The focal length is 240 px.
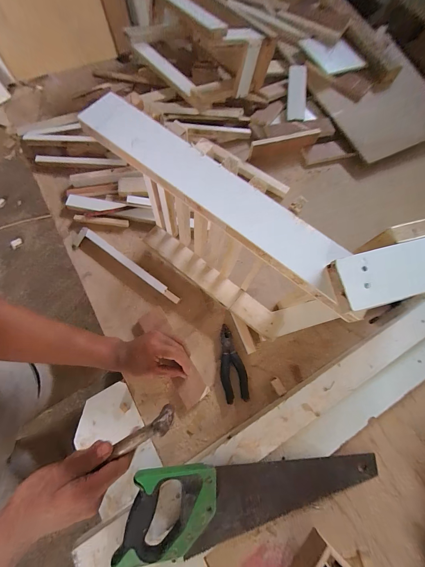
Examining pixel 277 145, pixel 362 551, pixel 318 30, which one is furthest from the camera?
pixel 318 30

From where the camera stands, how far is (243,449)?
41.1 centimetres

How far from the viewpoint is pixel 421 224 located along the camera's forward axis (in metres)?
0.220

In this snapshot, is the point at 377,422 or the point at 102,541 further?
the point at 377,422

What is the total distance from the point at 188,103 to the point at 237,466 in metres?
0.843

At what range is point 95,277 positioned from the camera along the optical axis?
0.542 metres

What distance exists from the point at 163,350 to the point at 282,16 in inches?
39.70

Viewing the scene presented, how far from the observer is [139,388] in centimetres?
46.8

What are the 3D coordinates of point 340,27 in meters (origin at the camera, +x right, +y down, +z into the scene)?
(0.386, -0.774, 0.738)

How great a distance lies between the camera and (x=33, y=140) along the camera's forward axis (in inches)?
24.67

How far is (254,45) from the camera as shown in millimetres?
554

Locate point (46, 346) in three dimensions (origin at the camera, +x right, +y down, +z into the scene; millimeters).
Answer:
(-265, 100, 388)

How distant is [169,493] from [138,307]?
1.069ft

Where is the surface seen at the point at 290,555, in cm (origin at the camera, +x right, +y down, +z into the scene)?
(12.5, 43.3, 38.8)

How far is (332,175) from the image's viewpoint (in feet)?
2.133

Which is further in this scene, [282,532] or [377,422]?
[377,422]

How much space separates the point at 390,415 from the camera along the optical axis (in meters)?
0.469

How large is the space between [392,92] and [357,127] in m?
0.144

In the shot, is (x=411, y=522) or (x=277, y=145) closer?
(x=411, y=522)

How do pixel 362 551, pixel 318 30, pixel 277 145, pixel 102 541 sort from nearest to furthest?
pixel 102 541 → pixel 362 551 → pixel 277 145 → pixel 318 30

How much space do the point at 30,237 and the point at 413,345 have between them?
1.721m

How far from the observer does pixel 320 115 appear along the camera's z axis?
686 mm

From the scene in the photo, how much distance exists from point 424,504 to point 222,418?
363 mm
